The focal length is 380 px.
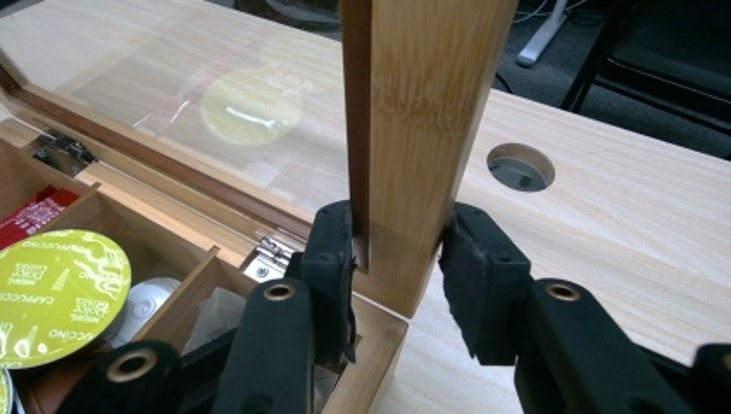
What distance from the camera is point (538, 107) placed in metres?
0.324

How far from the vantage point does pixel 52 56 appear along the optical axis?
1.185 ft

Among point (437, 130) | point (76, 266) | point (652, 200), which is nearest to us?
point (437, 130)

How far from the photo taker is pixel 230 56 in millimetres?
366

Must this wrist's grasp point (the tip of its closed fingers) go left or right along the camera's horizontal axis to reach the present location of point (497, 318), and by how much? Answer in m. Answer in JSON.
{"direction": "right", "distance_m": 0.017}

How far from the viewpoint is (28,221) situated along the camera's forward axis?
7.03 inches

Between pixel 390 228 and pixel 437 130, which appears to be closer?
pixel 437 130

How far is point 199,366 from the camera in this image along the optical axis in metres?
0.062

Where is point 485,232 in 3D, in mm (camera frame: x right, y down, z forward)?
(27, 6, 83)

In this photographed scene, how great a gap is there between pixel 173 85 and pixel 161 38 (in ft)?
0.289

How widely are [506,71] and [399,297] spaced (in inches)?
60.40

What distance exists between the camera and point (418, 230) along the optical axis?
8.6cm

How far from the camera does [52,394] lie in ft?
0.429

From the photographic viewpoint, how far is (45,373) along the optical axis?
5.21 inches

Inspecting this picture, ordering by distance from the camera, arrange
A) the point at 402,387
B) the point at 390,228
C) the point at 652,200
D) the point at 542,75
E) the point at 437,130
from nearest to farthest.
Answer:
the point at 437,130, the point at 390,228, the point at 402,387, the point at 652,200, the point at 542,75

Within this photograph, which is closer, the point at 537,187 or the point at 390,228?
the point at 390,228

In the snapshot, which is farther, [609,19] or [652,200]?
[609,19]

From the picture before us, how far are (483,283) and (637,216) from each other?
24.3cm

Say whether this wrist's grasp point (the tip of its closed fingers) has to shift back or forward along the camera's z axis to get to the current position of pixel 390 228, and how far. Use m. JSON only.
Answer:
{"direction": "back", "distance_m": 0.023}

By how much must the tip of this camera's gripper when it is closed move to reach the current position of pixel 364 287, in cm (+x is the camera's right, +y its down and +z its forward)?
(-0.9, 2.0, 1.3)

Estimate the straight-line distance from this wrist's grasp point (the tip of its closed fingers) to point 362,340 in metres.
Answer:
0.043

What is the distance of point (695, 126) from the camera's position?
1.265 metres

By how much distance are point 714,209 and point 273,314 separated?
32.4cm

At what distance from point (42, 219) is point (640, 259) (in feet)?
1.096

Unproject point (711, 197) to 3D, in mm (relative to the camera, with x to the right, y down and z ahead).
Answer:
(246, -6, 264)

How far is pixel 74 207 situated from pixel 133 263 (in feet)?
0.155

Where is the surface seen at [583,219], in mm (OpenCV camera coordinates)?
(147, 9, 251)
